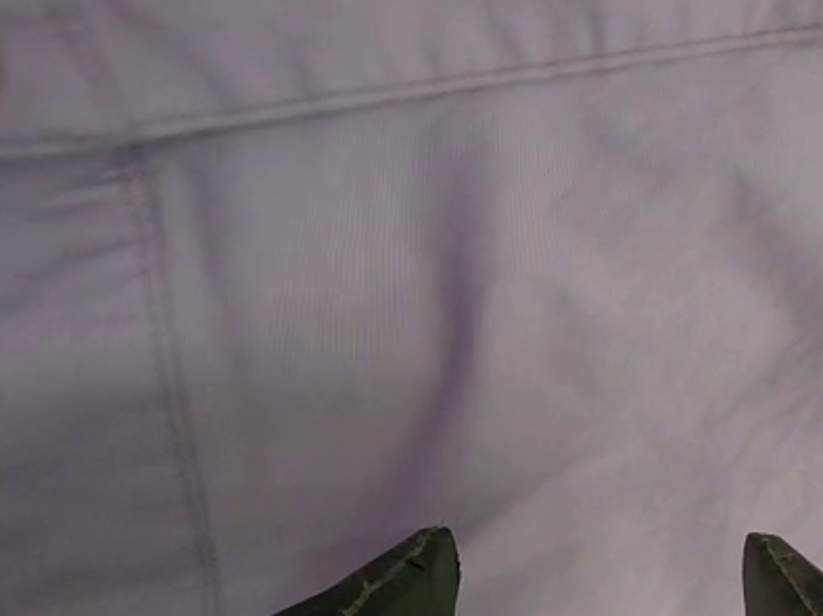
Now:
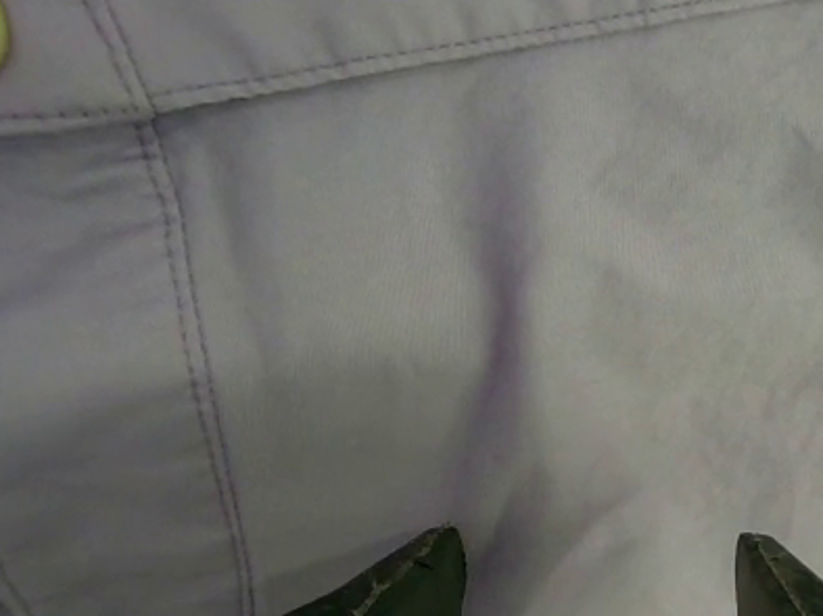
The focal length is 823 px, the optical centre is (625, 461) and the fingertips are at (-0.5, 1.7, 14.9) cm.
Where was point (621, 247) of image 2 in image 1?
[571, 271]
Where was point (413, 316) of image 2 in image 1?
[373, 333]
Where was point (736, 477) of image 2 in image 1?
[676, 484]
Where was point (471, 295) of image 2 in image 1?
[429, 313]
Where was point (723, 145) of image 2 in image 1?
[669, 180]
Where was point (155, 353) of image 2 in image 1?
[129, 365]
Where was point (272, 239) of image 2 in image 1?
[243, 258]
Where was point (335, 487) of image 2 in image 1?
[298, 490]
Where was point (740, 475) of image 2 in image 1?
[680, 482]
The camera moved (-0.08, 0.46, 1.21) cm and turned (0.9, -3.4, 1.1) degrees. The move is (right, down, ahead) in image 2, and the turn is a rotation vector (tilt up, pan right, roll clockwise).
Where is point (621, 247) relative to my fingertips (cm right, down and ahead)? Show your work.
Match in image 1: (571, 271)
Lens distortion: small
Corrected for the turn = (571, 271) rotated by (-0.9, 3.4, -1.1) degrees = (617, 286)
Shift in y = 286 − 247 = 39 px
Pixels from centre = 286 − 461 = -175 px
Depth = (focal length × move down − pixels from centre × move ahead) / shift = (823 × 0.46 − (-175) × 1.21) / 39 = (378.58 − (-211.75)) / 39 = 590.33 / 39 = 15.1 cm
Right of the camera = (x − centre x) × depth / focal length = (621 − 625) × 15.1 / 823 = -0.1 cm
Down from the camera = (y − centre y) × depth / focal length = (247 − 461) × 15.1 / 823 = -3.9 cm
From the fingertips = (right, down, depth) − fingertips = (-0.1, -3.9, 15.1) − (-0.5, 1.7, 14.9) = (0.4, -5.6, 0.2) cm
Between the fingers? no
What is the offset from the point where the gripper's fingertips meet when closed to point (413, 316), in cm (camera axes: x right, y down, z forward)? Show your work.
Match in image 1: (373, 333)
Lens distortion: small
Corrected for the turn = (373, 333) rotated by (-0.9, 3.4, -1.1) degrees = (424, 352)
Shift in y = 352 − 316 = 36 px
Pixels from centre = 352 − 461 = -109 px
Depth = (focal length × move down − pixels from centre × move ahead) / shift = (823 × 0.46 − (-109) × 1.21) / 36 = (378.58 − (-131.89)) / 36 = 510.47 / 36 = 14.2 cm
Right of the camera = (x − centre x) × depth / focal length = (413 − 625) × 14.2 / 823 = -3.7 cm
Down from the camera = (y − centre y) × depth / focal length = (316 − 461) × 14.2 / 823 = -2.5 cm
From the fingertips = (right, down, depth) − fingertips = (-3.7, -2.5, 14.2) − (-0.5, 1.7, 14.9) = (-3.2, -4.2, -0.7) cm
Between the fingers? no
